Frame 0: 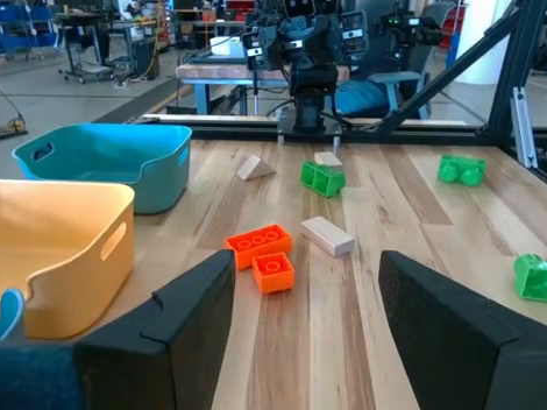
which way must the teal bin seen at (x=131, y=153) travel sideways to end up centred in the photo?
right
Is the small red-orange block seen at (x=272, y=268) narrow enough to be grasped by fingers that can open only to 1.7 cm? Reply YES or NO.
NO
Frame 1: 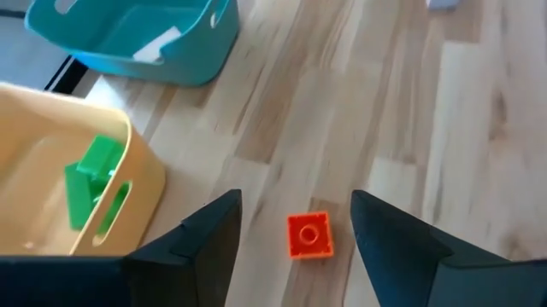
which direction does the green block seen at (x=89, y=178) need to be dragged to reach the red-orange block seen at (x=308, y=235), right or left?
right
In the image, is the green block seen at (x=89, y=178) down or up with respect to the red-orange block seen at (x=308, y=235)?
up
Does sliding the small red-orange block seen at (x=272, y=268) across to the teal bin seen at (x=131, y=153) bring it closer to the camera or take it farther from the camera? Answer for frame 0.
farther
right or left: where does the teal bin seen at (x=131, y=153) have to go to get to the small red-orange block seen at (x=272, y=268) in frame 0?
right
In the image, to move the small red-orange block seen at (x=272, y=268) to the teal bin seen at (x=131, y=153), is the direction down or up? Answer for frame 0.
up
